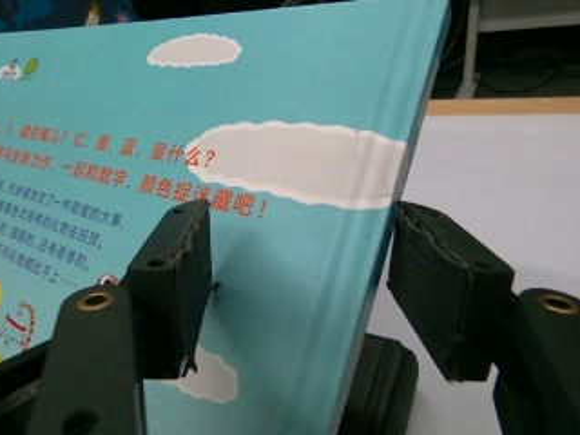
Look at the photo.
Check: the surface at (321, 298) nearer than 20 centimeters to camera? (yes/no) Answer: Yes.
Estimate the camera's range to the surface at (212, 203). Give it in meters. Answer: 0.107 meters.
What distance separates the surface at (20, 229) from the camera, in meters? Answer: 0.162 meters.
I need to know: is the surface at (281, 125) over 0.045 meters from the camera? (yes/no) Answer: Yes.
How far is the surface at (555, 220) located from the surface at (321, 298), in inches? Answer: 10.2 inches.
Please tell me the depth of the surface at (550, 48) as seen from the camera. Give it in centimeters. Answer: 183.1 centimeters.
